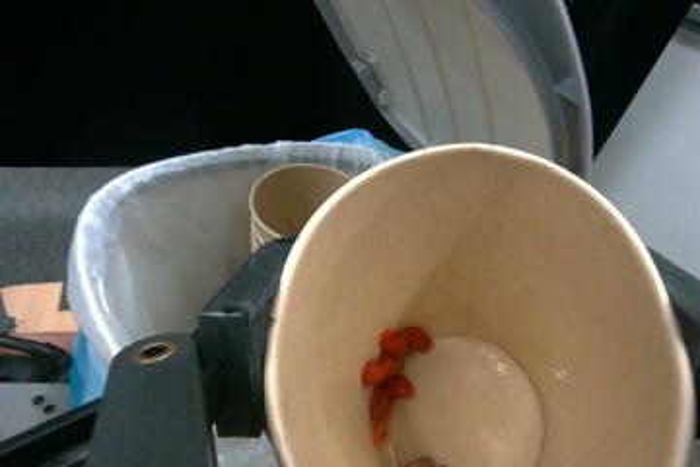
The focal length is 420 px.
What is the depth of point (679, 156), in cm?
139.2
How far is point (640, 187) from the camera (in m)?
1.521
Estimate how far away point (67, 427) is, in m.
0.061
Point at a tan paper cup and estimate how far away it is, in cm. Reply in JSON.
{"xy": [467, 244], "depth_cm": 11.9}
